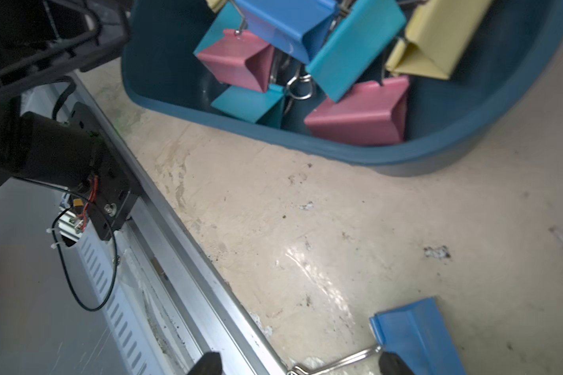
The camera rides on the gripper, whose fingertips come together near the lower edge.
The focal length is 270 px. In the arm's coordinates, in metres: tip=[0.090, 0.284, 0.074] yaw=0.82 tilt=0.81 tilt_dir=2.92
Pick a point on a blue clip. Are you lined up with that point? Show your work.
Blue clip: pixel (360, 37)
Spot straight below the gripper: (355, 337)
Error right in the image ≈ 0.021 m
Error up in the image ≈ 0.141 m
Image right, in the arm's axes = (cos(yaw), sin(yaw)) = (cos(0.82), sin(0.82)) = (0.682, 0.731)
Image up, in the arm's axes = (-sin(yaw), cos(yaw)) = (-0.731, 0.682)
Move = error right · image right + error up · image up = 0.021 · (0.682, 0.731) + 0.141 · (-0.731, 0.682) = (-0.089, 0.112) m
Goal = tip + move = (0.090, 0.284) + (-0.089, 0.112) = (0.001, 0.396) m
Length of the move = √((-0.089)² + 0.112²) = 0.143 m
Lined up (within 0.02 m)? 0.143 ≥ 0.02, so no
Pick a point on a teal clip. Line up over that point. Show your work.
Teal clip: pixel (258, 108)
Spot straight below the gripper: (355, 337)
Error right in the image ≈ -0.054 m
Error up in the image ≈ 0.136 m
Image right, in the arm's axes = (cos(yaw), sin(yaw)) = (cos(0.82), sin(0.82)) = (0.682, 0.731)
Image up, in the arm's axes = (-sin(yaw), cos(yaw)) = (-0.731, 0.682)
Move = error right · image right + error up · image up = -0.054 · (0.682, 0.731) + 0.136 · (-0.731, 0.682) = (-0.136, 0.053) m
Goal = tip + move = (0.090, 0.284) + (-0.136, 0.053) = (-0.046, 0.337) m
Length of the move = √((-0.136)² + 0.053²) = 0.146 m
Lined up to begin with (within 0.02 m)? 0.146 ≥ 0.02, so no
